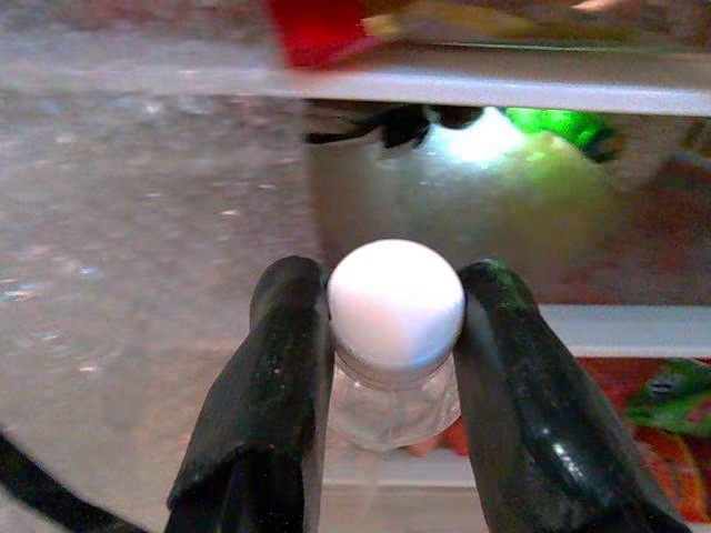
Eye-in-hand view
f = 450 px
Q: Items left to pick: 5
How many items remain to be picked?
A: There are 5 items left to pick.
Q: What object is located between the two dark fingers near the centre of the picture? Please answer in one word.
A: Bottle
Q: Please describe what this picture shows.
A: Two black gripper fingers hold a clear bottle with a white cap in front of white-edged shelves, beside a speckled grey surface.
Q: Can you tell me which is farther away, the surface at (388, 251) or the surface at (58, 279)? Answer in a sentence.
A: My answer is the surface at (58, 279).
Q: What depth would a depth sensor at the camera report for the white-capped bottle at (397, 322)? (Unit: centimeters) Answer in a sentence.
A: The white-capped bottle at (397, 322) sits about 8.3 cm away.
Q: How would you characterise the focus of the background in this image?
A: The background is blurred.
